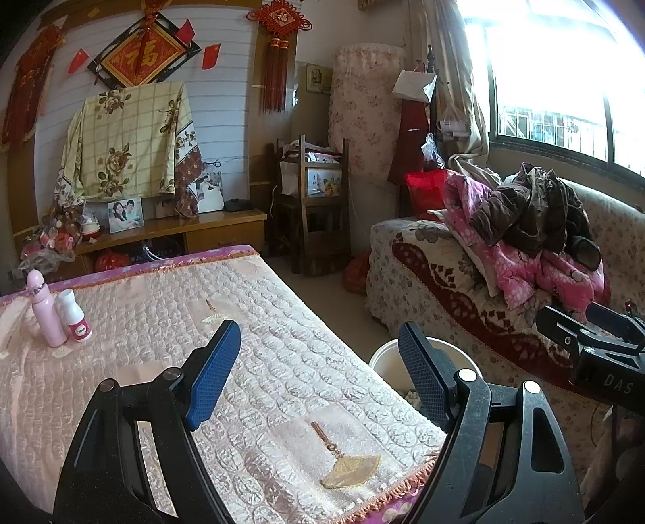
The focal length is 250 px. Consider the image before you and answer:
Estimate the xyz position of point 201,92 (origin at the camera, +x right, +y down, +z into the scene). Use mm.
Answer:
(-842, -1228, 1323)

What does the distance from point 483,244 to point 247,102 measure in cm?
179.1

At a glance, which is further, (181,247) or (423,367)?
(181,247)

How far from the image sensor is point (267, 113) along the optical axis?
164.3cm

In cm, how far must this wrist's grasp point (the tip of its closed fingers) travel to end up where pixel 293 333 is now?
33.4

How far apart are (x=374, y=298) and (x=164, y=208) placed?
4.883ft

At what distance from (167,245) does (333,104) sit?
5.163 feet

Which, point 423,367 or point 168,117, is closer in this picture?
point 423,367

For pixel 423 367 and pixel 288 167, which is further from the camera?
pixel 288 167

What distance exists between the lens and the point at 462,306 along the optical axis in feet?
2.261

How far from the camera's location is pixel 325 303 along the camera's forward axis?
1.384m

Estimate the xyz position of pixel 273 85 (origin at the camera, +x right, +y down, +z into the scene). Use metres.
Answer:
(-0.350, -1.368, 1.531)

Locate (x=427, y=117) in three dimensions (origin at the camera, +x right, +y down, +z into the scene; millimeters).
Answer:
(685, -915, 1258)

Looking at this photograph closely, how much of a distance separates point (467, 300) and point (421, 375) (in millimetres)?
747

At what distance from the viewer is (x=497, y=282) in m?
0.634

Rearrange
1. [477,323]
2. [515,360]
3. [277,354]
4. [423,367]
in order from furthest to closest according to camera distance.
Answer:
[477,323]
[515,360]
[277,354]
[423,367]

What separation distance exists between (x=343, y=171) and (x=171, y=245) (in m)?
1.268

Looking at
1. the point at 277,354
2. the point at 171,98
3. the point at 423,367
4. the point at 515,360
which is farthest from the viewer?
the point at 171,98

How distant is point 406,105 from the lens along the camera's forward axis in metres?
1.376

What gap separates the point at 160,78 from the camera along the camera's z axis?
3.611 ft

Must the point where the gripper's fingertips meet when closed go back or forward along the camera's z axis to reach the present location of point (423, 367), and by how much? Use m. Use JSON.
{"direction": "back", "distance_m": 0.047}

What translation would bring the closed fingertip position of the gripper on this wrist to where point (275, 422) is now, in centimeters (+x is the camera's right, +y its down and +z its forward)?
(-5.6, 17.1, 14.1)

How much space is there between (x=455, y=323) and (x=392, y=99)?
1589 mm

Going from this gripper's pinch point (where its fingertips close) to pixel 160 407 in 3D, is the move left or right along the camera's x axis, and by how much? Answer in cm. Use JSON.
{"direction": "left", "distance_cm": 4.8}

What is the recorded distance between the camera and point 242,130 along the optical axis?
1609mm

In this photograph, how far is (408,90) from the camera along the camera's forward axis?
123.1 cm

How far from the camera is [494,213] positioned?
0.669m
